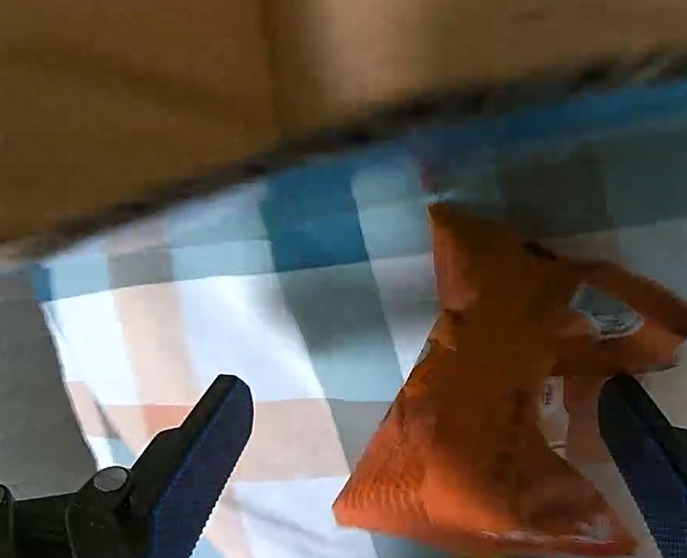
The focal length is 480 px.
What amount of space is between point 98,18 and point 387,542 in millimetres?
183

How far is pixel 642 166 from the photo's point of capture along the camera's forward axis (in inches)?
4.74

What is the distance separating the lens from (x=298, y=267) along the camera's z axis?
0.516ft

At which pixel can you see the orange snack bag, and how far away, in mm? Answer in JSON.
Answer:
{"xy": [498, 417], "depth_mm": 98}

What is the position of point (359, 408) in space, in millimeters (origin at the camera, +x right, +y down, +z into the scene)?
(4, 43, 156)

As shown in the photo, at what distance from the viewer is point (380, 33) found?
142 millimetres

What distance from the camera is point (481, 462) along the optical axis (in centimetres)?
9.4

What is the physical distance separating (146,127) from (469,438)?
0.100 meters

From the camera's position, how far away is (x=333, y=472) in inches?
6.35

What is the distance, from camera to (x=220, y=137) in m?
0.129

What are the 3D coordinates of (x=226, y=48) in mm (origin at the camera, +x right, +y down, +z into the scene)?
(-39, -71, 136)

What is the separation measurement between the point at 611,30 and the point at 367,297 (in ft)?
0.382

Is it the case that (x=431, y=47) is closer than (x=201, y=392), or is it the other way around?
(x=431, y=47)

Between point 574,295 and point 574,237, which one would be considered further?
point 574,237

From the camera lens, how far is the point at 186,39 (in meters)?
0.118

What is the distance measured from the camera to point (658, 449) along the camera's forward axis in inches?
2.72

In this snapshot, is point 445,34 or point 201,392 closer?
point 445,34

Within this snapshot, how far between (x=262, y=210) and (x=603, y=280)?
0.108m
